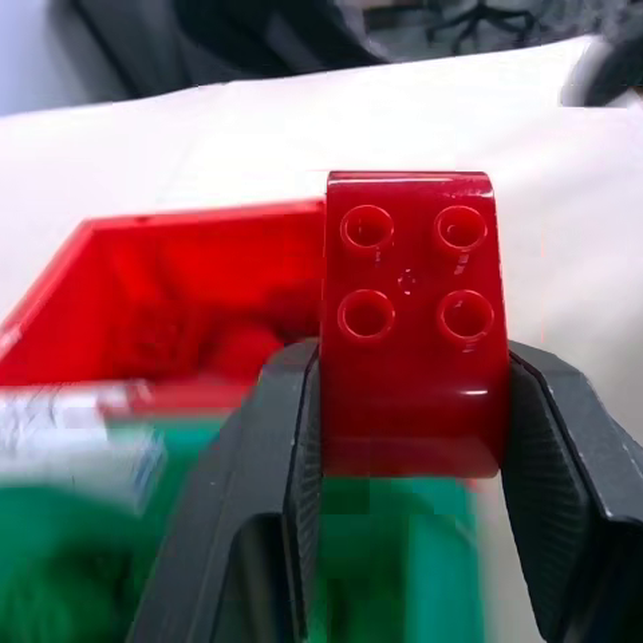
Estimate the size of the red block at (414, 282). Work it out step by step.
Actual size ≈ 5.3 cm
Endpoints: (414, 173), (414, 474)
Apparent size = 474 - 173 = 301 px
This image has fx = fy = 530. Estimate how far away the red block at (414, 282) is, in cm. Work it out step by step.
Distance from the camera = focal length · actual size / apparent size = 530 · 5.3 / 301 = 9.3 cm
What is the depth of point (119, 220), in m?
0.26
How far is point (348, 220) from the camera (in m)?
0.09
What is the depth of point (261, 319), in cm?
27.2
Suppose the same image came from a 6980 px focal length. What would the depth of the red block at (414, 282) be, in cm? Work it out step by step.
Distance from the camera = focal length · actual size / apparent size = 6980 · 5.3 / 301 = 122.9 cm
